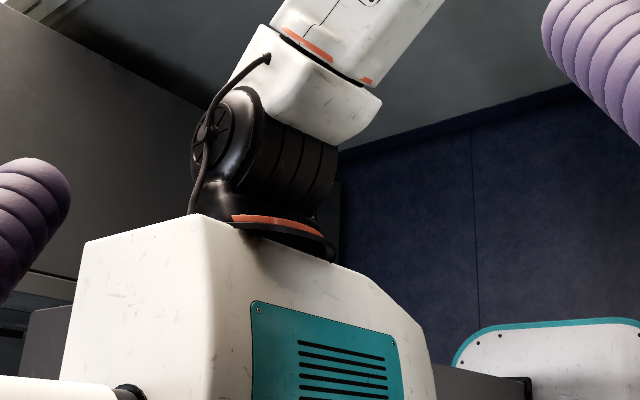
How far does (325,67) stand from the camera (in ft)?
1.616

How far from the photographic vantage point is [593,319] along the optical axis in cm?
124.1

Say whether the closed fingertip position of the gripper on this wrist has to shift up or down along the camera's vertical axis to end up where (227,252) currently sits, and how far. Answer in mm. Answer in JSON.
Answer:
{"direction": "down", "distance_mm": 30}

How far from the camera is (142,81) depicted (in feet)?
4.953

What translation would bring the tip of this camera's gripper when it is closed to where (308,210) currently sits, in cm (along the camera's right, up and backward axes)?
(-1.4, -0.2, -40.4)

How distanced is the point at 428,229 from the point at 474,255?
0.179 metres

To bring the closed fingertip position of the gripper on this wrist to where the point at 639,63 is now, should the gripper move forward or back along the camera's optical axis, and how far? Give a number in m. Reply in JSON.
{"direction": "back", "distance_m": 0.064}

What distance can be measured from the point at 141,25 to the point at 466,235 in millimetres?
1050

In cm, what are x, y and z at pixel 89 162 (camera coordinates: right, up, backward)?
(-51.2, 8.3, -135.1)

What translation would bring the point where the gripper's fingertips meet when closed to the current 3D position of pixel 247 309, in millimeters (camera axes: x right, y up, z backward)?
(-55, -69, -286)

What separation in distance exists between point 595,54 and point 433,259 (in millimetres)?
1768

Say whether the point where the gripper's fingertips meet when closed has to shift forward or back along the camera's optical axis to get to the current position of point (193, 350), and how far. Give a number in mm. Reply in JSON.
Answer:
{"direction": "forward", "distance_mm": 255}

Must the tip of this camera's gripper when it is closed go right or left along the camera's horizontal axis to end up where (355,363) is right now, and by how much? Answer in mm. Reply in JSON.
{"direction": "right", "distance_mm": 25}

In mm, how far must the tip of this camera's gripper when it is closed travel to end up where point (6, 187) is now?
69

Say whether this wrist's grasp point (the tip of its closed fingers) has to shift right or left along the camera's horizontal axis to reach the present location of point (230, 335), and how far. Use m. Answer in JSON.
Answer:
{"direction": "left", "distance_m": 0.063}

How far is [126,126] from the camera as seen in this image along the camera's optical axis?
144.7 cm

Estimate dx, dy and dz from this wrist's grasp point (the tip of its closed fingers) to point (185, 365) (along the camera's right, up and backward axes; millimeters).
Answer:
(-92, -100, -256)

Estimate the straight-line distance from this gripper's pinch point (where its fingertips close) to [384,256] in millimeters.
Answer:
1812

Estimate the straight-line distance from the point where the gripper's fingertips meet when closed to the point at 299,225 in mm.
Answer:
349

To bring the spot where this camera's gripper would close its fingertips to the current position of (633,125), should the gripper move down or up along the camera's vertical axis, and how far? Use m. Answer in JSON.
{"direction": "up", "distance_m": 0.017}
